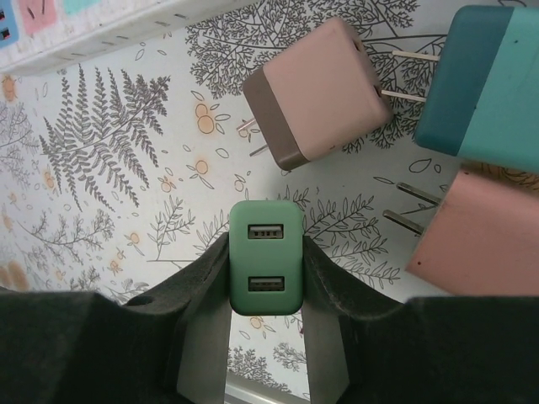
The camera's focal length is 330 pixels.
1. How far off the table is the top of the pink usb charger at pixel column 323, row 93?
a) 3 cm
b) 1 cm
a)
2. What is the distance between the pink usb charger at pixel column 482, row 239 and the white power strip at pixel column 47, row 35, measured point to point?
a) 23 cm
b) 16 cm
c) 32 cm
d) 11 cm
a)
